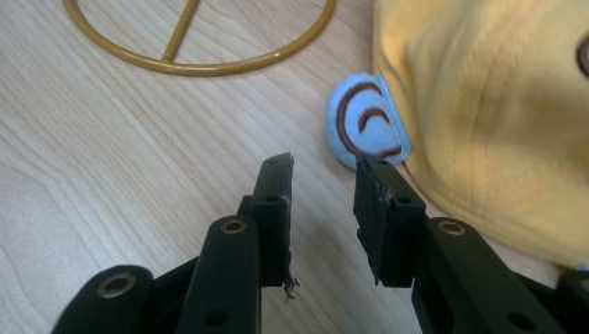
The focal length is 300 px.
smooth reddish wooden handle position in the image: smooth reddish wooden handle not visible
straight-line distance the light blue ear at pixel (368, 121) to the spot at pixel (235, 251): 8.9 cm
